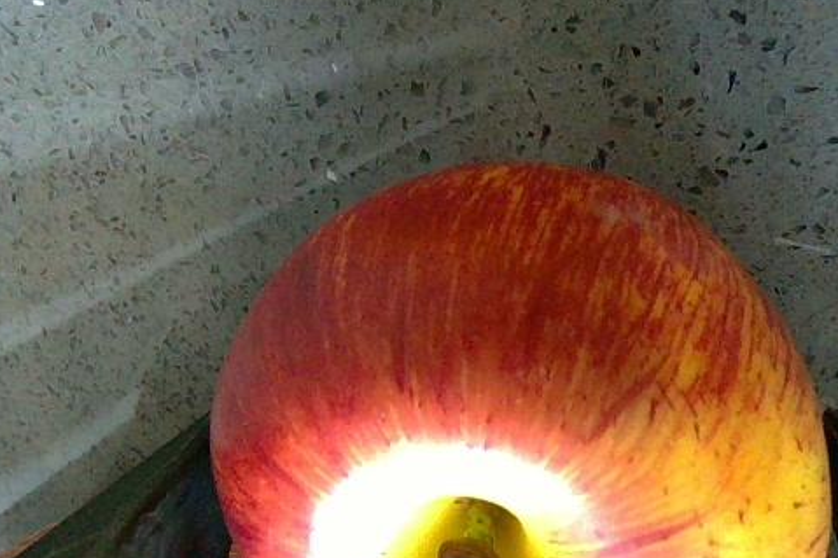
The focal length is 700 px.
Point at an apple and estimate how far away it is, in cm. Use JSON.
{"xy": [520, 446], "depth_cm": 6.2}
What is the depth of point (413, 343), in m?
0.065
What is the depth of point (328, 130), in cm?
12.8
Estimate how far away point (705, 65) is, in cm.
10.4
